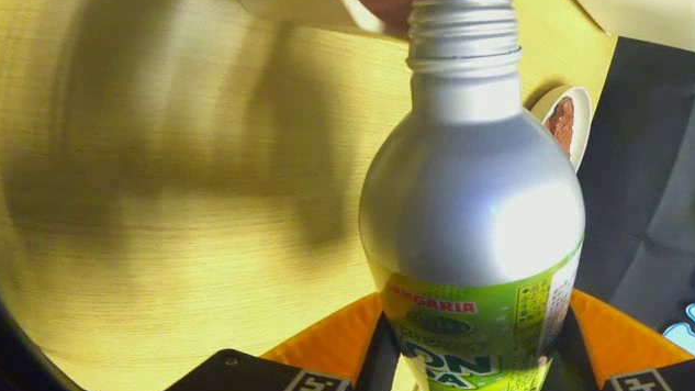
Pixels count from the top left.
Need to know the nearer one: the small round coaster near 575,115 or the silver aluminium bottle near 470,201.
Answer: the silver aluminium bottle
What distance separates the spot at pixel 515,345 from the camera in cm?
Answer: 9.4 centimeters
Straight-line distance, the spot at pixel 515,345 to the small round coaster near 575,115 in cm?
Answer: 43.6 centimeters
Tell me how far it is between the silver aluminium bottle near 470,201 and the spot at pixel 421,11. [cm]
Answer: 5.2 centimeters
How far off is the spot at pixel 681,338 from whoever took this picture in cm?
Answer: 43.3 centimeters
